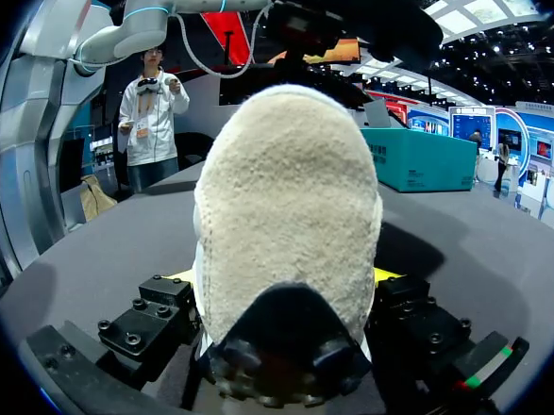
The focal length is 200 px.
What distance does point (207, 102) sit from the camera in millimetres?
2293

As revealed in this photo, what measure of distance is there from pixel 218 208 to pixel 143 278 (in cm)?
15.1

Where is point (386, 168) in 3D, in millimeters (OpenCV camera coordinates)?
(267, -93, 429)

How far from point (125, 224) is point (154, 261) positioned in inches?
5.48

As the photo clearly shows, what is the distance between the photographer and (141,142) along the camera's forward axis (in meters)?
1.203

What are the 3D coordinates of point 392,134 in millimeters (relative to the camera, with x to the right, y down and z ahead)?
(265, -165, 383)

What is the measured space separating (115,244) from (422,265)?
0.351 metres

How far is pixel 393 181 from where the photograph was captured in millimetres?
403

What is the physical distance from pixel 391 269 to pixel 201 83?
115.60 inches

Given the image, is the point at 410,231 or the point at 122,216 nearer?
the point at 410,231

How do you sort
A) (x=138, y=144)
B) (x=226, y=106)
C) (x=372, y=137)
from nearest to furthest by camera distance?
(x=372, y=137) < (x=138, y=144) < (x=226, y=106)

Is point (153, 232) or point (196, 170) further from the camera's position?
point (196, 170)

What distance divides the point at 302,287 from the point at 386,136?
47.9 cm

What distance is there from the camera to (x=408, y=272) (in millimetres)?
148

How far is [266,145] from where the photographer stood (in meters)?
0.057

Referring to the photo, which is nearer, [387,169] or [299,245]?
[299,245]

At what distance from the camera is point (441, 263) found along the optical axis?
0.485 feet

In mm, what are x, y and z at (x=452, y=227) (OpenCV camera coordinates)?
(257, 36, 209)

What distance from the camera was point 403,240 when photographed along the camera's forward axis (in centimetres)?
20.2

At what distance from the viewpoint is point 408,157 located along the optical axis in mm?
348

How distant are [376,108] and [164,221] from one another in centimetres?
90.2

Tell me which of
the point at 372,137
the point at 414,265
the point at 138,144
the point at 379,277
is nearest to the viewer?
the point at 379,277

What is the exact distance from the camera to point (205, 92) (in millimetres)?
2257
